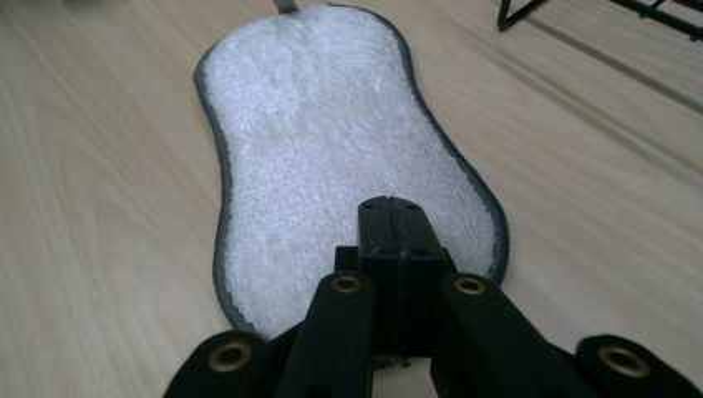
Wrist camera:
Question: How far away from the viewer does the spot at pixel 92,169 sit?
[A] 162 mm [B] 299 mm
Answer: A

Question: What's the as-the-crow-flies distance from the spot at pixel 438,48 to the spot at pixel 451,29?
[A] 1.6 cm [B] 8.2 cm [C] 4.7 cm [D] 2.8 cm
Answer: A

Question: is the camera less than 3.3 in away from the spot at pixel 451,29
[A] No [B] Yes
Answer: A

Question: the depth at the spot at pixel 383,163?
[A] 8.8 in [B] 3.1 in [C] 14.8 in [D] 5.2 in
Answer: D

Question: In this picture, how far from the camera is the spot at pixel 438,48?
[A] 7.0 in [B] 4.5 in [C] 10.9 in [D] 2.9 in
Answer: A

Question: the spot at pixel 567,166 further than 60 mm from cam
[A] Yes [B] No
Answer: A

